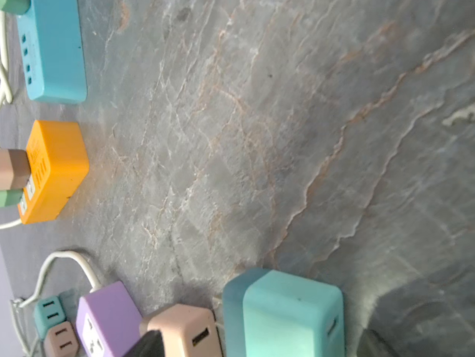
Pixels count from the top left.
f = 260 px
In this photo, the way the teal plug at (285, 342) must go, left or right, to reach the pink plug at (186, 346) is left.
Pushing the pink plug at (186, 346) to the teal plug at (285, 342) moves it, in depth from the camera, closer
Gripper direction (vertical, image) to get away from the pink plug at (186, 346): up.
